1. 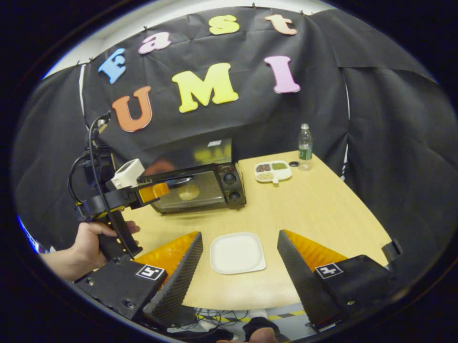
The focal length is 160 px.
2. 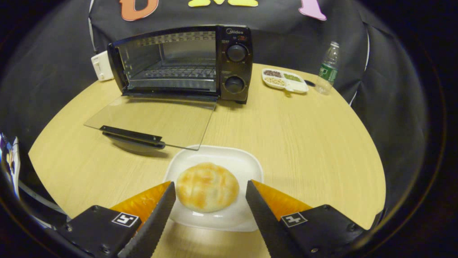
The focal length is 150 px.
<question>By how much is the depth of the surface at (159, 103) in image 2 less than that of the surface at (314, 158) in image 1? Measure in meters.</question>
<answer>0.355 m</answer>
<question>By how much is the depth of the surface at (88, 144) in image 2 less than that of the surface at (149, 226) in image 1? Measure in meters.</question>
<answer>0.287 m</answer>
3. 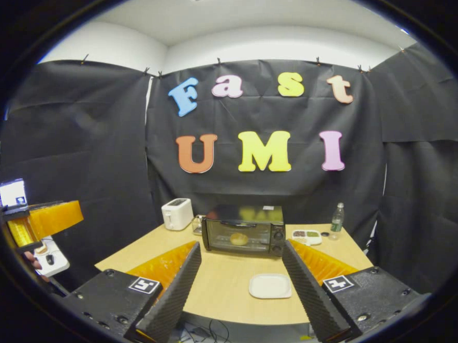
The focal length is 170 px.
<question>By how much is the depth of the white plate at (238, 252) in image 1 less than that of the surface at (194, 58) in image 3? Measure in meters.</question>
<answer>0.760 m</answer>
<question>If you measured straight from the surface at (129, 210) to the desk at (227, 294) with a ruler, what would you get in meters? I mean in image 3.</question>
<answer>approx. 0.940 m</answer>
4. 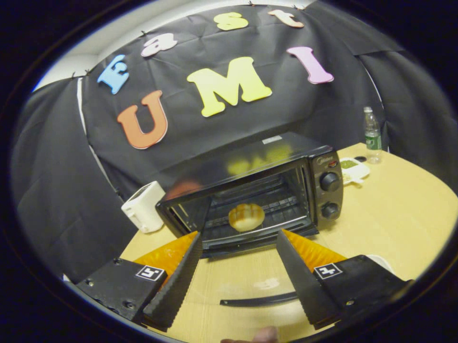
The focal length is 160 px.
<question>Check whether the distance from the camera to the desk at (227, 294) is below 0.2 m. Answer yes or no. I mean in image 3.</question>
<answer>no</answer>
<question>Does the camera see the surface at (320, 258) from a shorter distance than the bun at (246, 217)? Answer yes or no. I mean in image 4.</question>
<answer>yes</answer>
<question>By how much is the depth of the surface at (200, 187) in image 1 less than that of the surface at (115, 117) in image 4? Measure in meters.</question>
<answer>0.187 m</answer>
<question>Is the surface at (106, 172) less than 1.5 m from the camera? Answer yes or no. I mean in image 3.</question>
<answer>yes</answer>
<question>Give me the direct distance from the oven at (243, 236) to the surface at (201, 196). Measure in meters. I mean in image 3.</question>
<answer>approx. 0.624 m</answer>
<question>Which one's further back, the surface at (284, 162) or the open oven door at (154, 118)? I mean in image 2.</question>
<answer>the open oven door at (154, 118)</answer>
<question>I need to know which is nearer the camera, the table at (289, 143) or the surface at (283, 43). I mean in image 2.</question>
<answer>the table at (289, 143)</answer>
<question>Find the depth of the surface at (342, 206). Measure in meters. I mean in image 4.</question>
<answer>approx. 0.292 m</answer>
